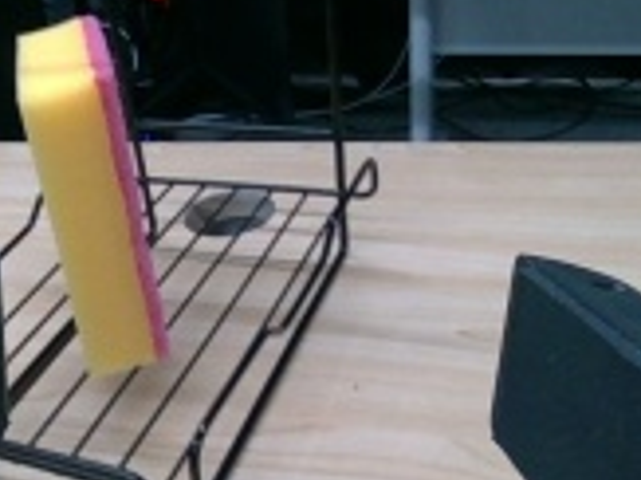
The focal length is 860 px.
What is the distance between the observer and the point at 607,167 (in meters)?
0.467

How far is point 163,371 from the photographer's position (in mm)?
354

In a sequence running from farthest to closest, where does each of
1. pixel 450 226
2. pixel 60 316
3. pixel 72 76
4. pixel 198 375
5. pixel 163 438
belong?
1. pixel 450 226
2. pixel 60 316
3. pixel 198 375
4. pixel 163 438
5. pixel 72 76

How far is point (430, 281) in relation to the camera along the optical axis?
394 mm

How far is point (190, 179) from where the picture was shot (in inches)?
19.77

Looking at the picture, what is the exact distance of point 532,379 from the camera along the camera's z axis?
0.318ft

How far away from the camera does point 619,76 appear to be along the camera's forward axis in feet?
6.463

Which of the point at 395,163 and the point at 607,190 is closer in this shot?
the point at 607,190

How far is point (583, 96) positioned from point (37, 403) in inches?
72.21

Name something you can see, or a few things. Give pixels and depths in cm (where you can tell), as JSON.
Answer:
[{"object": "yellow sponge", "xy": [88, 198], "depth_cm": 26.7}, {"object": "black wire rack", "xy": [218, 328]}, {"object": "small dark disc", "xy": [230, 214], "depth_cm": 45.9}]

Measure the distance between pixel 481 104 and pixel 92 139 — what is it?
5.998ft

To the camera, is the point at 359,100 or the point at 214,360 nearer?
the point at 214,360

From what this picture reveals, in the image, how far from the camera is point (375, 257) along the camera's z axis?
0.414 m

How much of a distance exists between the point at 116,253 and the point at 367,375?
11.8cm

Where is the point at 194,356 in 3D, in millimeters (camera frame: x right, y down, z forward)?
(-54, 50, 361)

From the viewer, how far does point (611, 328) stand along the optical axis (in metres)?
0.088

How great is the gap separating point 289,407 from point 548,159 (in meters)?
0.227

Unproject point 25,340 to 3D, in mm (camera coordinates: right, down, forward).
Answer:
(-136, 46, 379)
